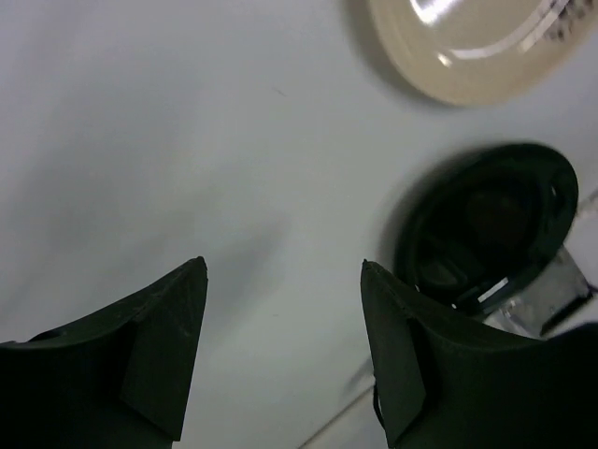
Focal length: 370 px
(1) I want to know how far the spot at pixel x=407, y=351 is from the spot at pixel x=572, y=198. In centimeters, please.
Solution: 25
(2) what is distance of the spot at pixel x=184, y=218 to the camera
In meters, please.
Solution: 0.22
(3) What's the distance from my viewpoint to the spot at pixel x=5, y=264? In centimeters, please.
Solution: 20
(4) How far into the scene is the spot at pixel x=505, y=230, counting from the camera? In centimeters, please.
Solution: 27
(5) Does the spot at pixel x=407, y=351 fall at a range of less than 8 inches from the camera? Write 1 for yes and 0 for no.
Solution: 1
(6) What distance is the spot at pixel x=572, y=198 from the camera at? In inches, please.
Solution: 11
